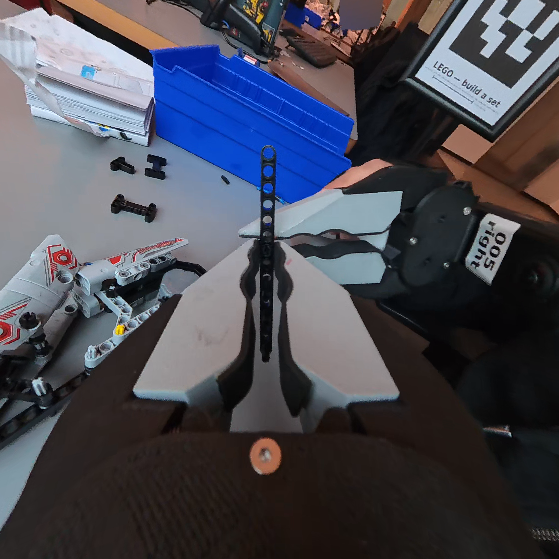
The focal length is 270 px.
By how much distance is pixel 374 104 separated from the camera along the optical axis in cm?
100.4

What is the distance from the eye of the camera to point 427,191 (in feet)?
0.56

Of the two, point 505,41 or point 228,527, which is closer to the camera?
point 228,527

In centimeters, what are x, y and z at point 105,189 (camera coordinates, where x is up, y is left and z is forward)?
(9.8, 18.8, 27.9)

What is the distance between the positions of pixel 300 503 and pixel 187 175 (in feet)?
1.25

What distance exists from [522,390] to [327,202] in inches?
9.29

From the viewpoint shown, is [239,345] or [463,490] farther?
[239,345]

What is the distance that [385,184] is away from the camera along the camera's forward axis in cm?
16.0

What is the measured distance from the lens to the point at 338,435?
0.180ft

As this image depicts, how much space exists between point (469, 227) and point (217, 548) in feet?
0.71

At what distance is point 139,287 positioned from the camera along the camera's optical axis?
0.20m

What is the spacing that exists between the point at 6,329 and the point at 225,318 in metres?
0.12

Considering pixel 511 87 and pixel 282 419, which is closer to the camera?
pixel 282 419

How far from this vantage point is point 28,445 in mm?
144

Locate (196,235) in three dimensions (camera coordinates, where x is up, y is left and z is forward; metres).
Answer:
(0.050, 0.093, 0.292)

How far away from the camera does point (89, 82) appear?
327 mm

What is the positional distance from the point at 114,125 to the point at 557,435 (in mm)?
519

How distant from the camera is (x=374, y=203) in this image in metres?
0.16

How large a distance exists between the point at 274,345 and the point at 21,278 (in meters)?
0.18

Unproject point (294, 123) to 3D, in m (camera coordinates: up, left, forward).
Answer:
(0.300, -0.027, 0.504)

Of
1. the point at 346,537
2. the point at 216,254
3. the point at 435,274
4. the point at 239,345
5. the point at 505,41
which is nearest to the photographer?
the point at 346,537

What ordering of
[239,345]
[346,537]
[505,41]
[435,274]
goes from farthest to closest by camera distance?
1. [505,41]
2. [435,274]
3. [239,345]
4. [346,537]

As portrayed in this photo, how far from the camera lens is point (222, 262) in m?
0.11
